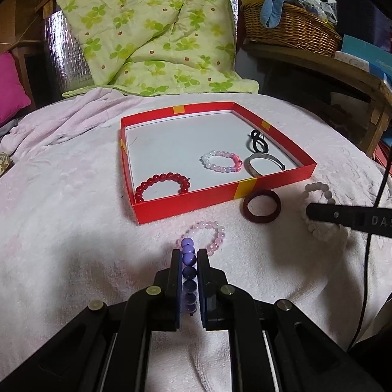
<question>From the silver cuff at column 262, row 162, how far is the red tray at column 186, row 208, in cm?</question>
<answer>14.8</answer>
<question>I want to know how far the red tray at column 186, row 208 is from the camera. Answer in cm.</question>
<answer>19.8</answer>
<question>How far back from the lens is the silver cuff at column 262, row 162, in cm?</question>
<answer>27.0</answer>
